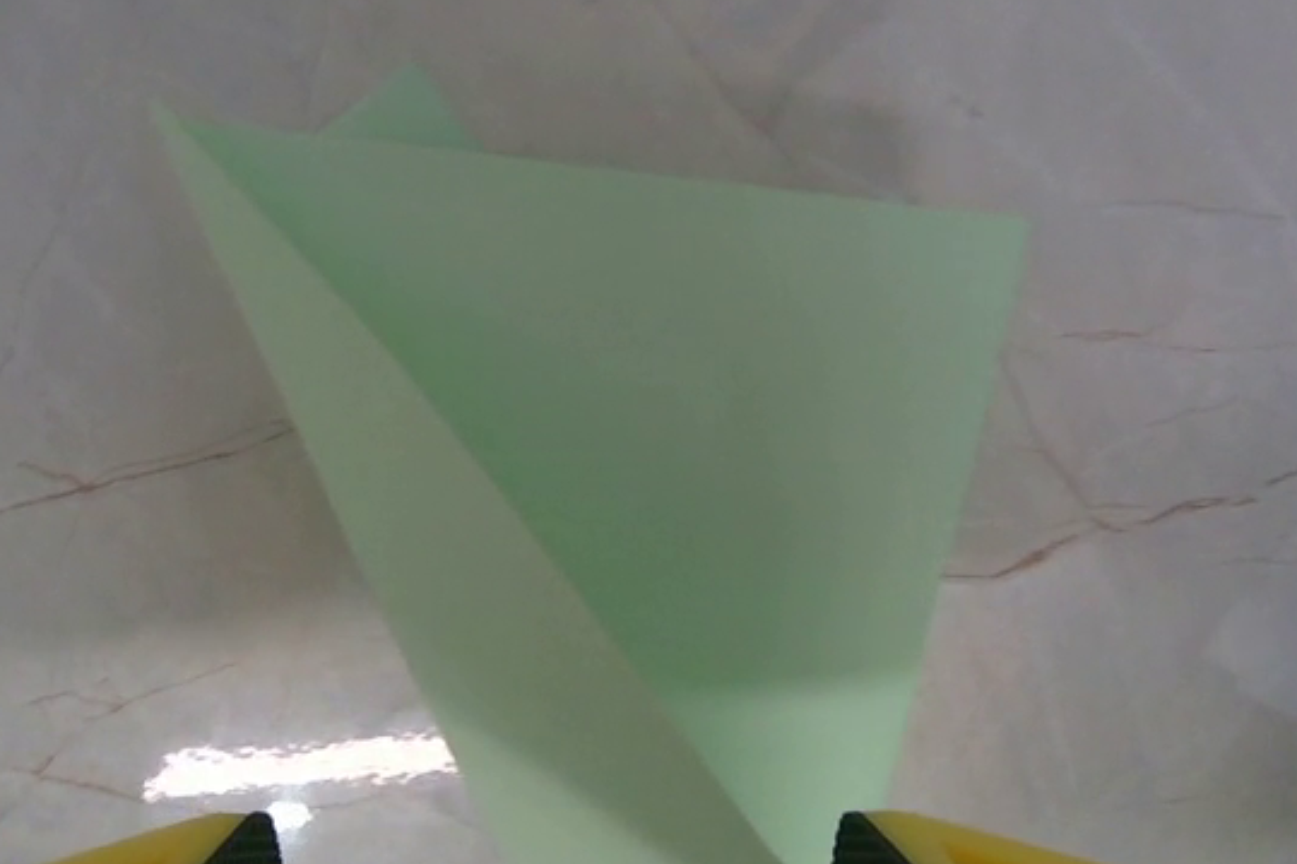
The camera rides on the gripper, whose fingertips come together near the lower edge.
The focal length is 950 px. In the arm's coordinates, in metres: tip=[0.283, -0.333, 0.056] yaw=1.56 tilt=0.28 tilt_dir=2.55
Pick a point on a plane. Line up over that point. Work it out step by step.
Plane: at (682, 456)
Going straight down, the gripper lands at: (510, 705)
Offset right in the image ≈ 0.023 m
Offset up in the image ≈ 0.033 m
Image right, in the arm's axes = (cos(yaw), sin(yaw)) = (cos(1.56), sin(1.56)) = (0.011, 1.000)
Image up, in the arm's axes = (-sin(yaw), cos(yaw)) = (-1.000, 0.011)
Move = offset right * image right + offset up * image up = 0.023 * (0.011, 1.000) + 0.033 * (-1.000, 0.011) = (-0.033, 0.023) m
Goal = tip + move = (0.283, -0.333) + (-0.033, 0.023) = (0.250, -0.310) m
Distance to move = sqrt((-0.033)^2 + 0.023^2) = 0.040 m
Lined up before moving (within 0.02 m)? 0.040 >= 0.02, so no
